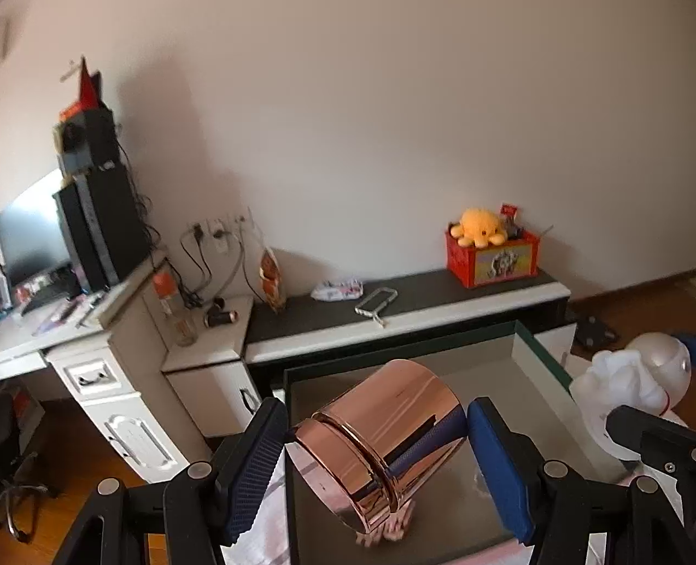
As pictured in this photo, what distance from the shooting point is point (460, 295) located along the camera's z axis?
112.9 centimetres

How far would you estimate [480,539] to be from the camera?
192 millimetres

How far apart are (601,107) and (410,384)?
178.4 cm

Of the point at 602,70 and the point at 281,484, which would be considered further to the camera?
the point at 602,70

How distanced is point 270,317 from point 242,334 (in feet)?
0.516

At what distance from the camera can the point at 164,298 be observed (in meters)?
0.948

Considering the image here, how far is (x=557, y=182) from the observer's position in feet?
4.089

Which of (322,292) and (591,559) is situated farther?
(322,292)

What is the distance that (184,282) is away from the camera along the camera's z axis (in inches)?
47.79

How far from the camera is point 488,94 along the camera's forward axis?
3.534 ft

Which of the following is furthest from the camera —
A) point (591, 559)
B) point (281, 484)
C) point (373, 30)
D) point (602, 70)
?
point (602, 70)

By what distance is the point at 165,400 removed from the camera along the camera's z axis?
0.930 m

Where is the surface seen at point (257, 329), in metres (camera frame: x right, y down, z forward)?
(-0.313, 0.157, 1.129)

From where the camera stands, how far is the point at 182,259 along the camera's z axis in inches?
46.47

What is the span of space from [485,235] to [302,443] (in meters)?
1.136

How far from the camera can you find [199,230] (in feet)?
3.789

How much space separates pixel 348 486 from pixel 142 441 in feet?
3.742

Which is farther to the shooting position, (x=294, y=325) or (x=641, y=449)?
(x=294, y=325)

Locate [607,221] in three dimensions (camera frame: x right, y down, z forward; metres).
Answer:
(1.326, -0.359, 1.349)

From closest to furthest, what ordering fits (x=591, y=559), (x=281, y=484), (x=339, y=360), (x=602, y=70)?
(x=591, y=559), (x=281, y=484), (x=339, y=360), (x=602, y=70)

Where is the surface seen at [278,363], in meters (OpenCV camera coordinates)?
(-0.218, 0.245, 1.005)

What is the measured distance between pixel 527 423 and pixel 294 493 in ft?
0.771

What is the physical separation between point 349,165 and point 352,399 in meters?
1.133
